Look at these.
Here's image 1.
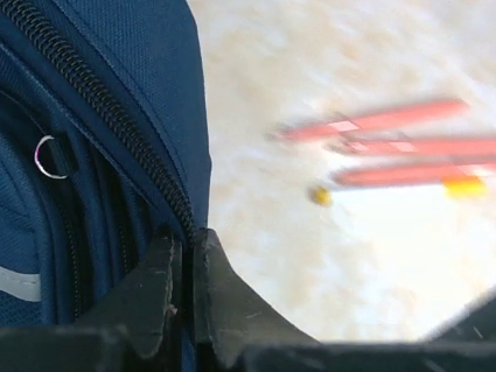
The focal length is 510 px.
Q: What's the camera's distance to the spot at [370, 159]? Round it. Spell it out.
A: Thirty-eight centimetres
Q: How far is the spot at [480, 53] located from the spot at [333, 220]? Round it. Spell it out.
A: Seventeen centimetres
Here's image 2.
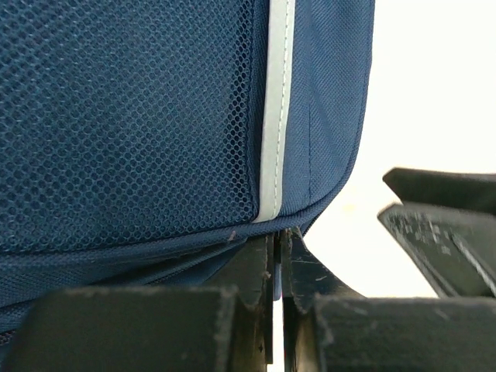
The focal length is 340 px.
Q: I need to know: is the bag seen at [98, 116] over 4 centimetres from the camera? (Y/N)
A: Y
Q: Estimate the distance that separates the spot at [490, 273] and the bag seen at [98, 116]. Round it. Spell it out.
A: Eighteen centimetres
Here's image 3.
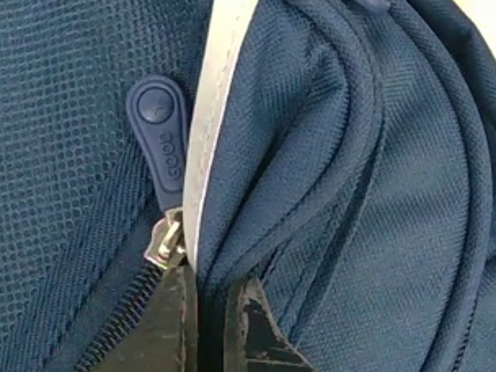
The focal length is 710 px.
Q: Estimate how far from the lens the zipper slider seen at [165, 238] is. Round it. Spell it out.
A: Fifteen centimetres
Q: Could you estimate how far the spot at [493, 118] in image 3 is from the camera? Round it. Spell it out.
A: Eighteen centimetres
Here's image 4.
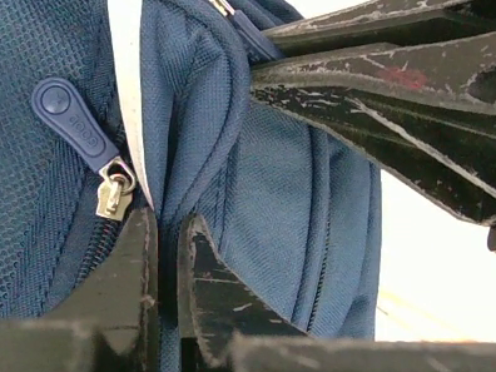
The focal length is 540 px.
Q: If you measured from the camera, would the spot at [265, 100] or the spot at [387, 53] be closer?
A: The spot at [387, 53]
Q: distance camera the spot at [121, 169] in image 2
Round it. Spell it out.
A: Nine centimetres
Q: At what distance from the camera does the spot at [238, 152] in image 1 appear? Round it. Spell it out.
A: Thirty-seven centimetres
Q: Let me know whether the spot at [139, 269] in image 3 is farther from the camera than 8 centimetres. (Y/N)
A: Y
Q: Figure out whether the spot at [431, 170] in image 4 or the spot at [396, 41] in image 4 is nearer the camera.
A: The spot at [396, 41] in image 4
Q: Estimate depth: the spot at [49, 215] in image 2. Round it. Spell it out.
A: Nine centimetres
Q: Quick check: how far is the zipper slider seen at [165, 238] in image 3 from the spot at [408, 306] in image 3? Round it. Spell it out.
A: Six centimetres
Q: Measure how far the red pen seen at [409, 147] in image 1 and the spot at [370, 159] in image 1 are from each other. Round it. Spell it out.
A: Three centimetres
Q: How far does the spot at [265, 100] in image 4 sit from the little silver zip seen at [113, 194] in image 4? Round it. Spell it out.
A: Five centimetres
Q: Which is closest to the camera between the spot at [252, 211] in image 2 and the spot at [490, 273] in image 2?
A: The spot at [252, 211] in image 2
